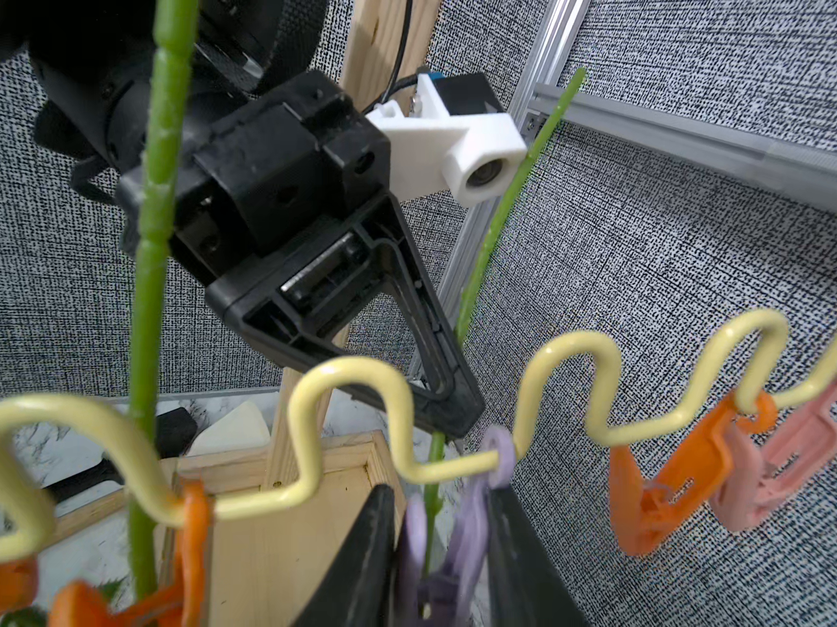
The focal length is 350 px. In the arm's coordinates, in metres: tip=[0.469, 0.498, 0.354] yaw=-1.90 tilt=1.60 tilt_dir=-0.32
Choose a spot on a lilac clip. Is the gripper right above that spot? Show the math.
Lilac clip: at (473, 529)
Spot straight below the gripper: (441, 505)
Error right in the picture ≈ 0.005 m
Error up in the picture ≈ -0.010 m
Picture right, in the arm's axes = (cos(yaw), sin(yaw)) = (cos(-1.90), sin(-1.90)) = (-0.323, -0.946)
Picture up, in the arm's axes = (-sin(yaw), cos(yaw)) = (0.946, -0.323)
Move = error right × picture right + error up × picture up = 0.005 × (-0.323, -0.946) + (-0.010) × (0.946, -0.323) = (-0.011, -0.001) m
New position = tip + move = (0.469, 0.498) + (-0.011, -0.001) = (0.458, 0.497) m
Distance to move = √((-0.011)² + (-0.001)²) = 0.011 m
Lined up (within 0.02 m)? 0.011 < 0.02, so yes
